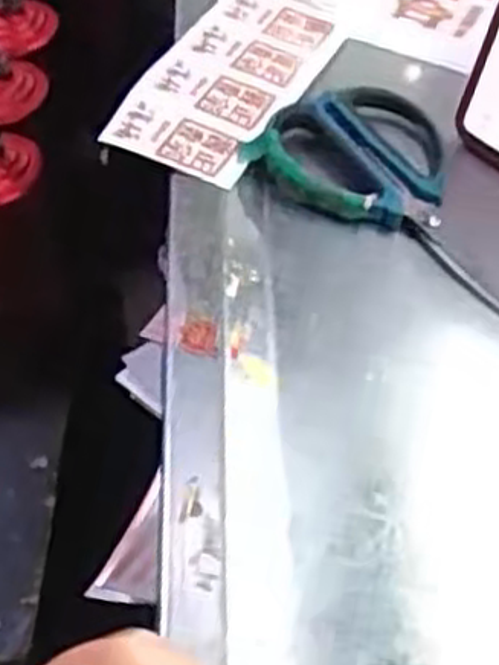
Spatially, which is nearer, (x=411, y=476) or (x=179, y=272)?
(x=411, y=476)

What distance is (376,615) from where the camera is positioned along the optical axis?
0.354 meters

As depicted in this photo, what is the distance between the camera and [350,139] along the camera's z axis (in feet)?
1.689

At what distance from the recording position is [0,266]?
3.550ft

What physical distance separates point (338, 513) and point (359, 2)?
33.8 cm

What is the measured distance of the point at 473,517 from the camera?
0.390 meters

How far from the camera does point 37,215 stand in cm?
108.6

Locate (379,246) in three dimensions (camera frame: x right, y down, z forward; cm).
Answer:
(6.0, -3.9, 48.1)

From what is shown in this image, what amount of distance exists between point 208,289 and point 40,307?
0.660 meters

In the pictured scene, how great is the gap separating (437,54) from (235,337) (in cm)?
24.5

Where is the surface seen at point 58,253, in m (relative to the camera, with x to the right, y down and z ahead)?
(-0.192, -0.077, 1.095)

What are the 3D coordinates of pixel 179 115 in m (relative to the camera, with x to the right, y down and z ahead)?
(-0.033, -0.104, 0.525)

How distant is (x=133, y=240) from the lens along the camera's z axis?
1106 millimetres

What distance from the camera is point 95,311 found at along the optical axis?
1.095 metres

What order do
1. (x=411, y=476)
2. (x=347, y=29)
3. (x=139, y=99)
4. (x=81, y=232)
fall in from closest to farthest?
(x=411, y=476) < (x=139, y=99) < (x=347, y=29) < (x=81, y=232)

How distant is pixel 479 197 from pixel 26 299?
660 millimetres

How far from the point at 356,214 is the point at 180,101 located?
109 millimetres

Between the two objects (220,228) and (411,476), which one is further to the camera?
(220,228)

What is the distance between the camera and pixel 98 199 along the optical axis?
109.7 cm

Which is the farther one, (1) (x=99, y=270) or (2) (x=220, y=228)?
(1) (x=99, y=270)

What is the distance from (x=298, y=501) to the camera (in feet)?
1.252

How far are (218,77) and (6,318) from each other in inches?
23.14

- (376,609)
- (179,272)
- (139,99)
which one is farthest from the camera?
(139,99)
